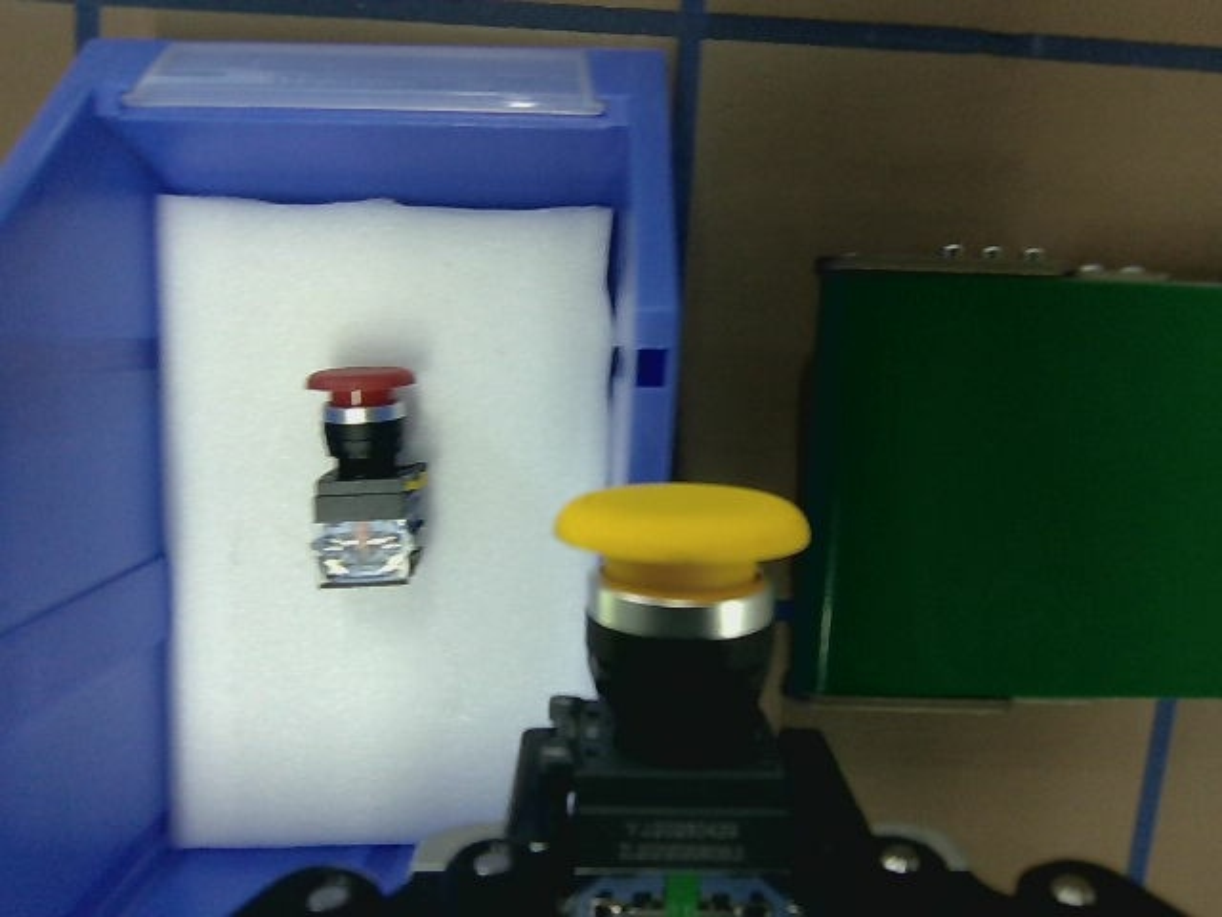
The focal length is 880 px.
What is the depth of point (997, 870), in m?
0.394
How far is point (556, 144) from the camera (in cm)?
29.2
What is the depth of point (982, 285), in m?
0.313
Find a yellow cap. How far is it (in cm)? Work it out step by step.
Pixel: (669, 539)
Edge pixels: (562, 540), (808, 540)
Span in the image = 808 - 562 = 246 px
True span ≈ 4.3 cm
Depth = focal length × true span / span in the image = 880 × 4.3 / 246 = 15.4 cm
